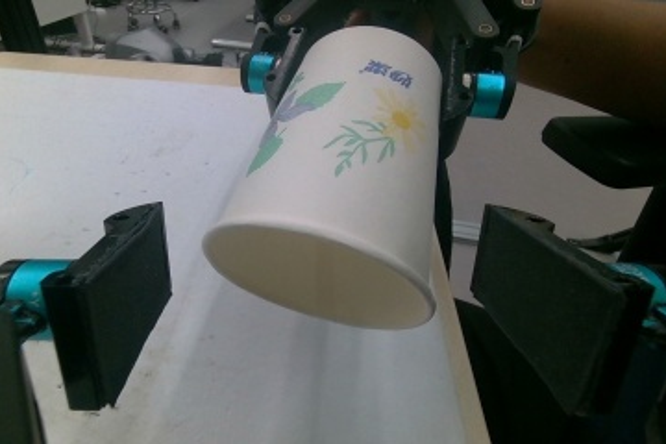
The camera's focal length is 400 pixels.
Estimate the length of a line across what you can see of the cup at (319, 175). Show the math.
Physical size ≈ 5.3 cm
Opposite edges: (245, 174), (435, 179)
Size in pixels = √((435 - 245)² + (179 - 174)²) = 190 px
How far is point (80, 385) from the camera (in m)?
0.073
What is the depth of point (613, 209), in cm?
127.7
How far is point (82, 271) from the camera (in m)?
0.071
